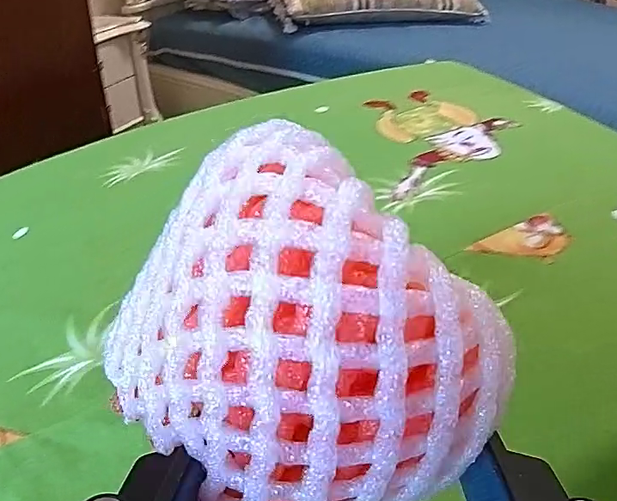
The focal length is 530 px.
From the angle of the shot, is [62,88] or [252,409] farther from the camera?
[62,88]

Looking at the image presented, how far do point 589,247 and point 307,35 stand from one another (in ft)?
3.767

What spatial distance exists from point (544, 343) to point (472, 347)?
16.6cm

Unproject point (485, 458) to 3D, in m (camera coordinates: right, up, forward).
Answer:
(0.033, -0.039, 0.091)

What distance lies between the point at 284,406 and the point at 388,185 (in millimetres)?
289

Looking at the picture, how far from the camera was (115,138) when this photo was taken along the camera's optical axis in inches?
18.11

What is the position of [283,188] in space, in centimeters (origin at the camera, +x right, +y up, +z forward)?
(-0.4, 1.0, 8.6)

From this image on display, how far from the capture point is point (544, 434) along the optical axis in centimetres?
18.8

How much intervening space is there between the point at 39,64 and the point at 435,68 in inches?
20.45

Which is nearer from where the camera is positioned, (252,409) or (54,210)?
(252,409)

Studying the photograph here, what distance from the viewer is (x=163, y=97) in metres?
1.816

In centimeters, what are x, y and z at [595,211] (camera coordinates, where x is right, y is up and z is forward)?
(18.8, 2.8, 31.4)

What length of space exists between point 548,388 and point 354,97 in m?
0.357

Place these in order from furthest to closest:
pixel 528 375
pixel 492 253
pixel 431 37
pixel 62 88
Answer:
pixel 431 37 → pixel 62 88 → pixel 492 253 → pixel 528 375

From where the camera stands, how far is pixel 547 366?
216 millimetres

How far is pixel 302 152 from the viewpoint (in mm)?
92

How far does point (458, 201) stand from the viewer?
331 mm

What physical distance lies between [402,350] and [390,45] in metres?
1.183

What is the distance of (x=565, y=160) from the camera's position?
1.232 feet

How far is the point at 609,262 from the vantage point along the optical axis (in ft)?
0.892

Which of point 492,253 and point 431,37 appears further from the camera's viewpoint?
point 431,37

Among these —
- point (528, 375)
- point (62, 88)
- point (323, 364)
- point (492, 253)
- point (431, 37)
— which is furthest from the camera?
point (431, 37)

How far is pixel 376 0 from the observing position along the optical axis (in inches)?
50.32
